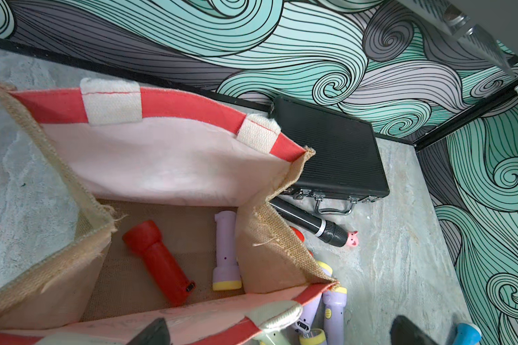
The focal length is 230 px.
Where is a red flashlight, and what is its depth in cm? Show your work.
Location: (157, 262)
Endpoints: (134, 226), (187, 297)
Size in pixels = √((187 - 134)² + (297 - 226)²) = 89 px
True size ≈ 12.0 cm
Depth = focal length × true size / size in pixels = 230 × 12.0 / 89 = 31.0 cm
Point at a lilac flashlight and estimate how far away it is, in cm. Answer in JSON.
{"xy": [226, 255], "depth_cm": 36.6}
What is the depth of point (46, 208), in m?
0.317
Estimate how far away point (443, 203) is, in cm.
78.8
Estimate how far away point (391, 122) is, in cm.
73.8
